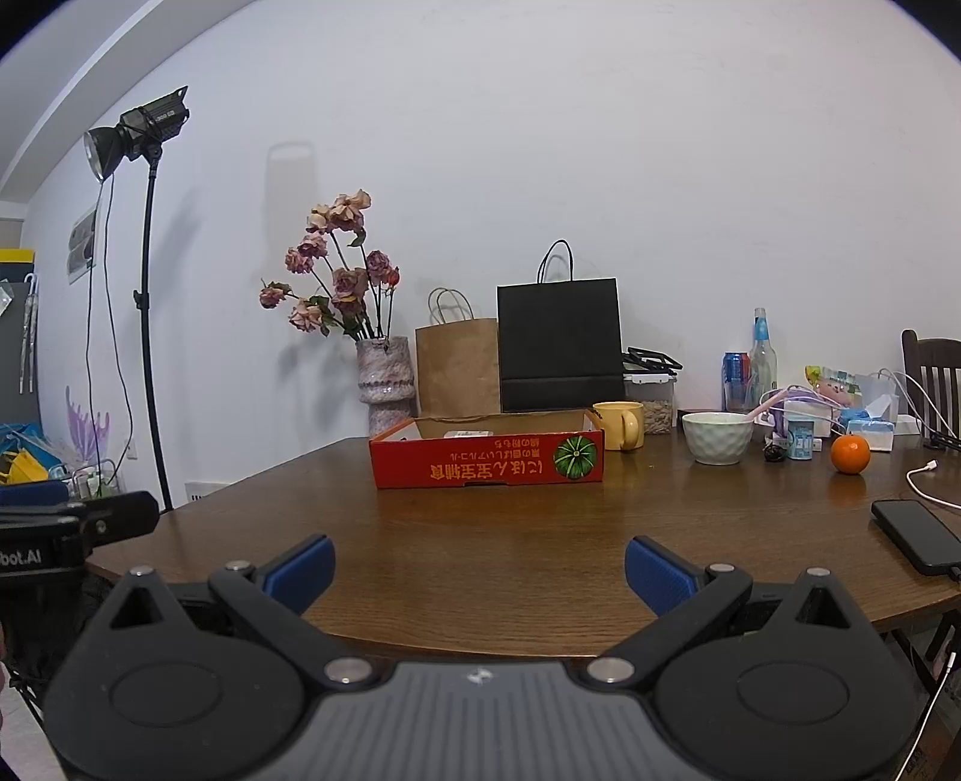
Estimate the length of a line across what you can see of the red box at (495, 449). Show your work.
True size ≈ 32.2 cm
Edges: (371, 454), (603, 445)
Size in pixels = sqrt((603 - 371)^2 + (454 - 445)^2) = 232 px
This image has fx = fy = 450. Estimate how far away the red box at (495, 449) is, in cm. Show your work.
Depth = focal length * true size / size in pixels = 450 * 32.2 / 232 = 62.5 cm
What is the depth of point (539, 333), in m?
0.90
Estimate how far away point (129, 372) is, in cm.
138.2
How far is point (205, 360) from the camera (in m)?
1.26
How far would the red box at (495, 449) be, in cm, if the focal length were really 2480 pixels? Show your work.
Depth = focal length * true size / size in pixels = 2480 * 32.2 / 232 = 344.2 cm
